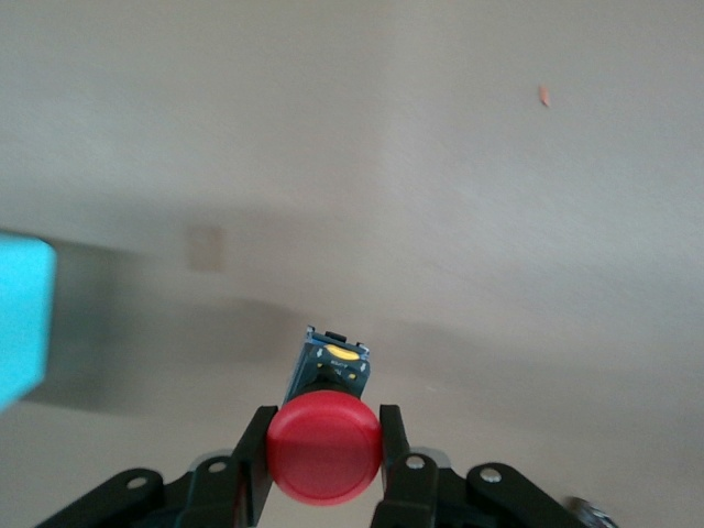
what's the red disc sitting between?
It's between the two black gripper fingers.
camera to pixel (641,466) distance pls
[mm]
approximately 297 millimetres
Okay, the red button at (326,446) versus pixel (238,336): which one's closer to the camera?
the red button at (326,446)
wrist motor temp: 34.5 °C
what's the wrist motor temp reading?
34.5 °C
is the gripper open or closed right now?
It looks closed around the object between its fingers.
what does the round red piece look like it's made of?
It looks like plastic.
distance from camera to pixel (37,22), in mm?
approximately 249 millimetres
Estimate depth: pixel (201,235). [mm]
approximately 268 millimetres
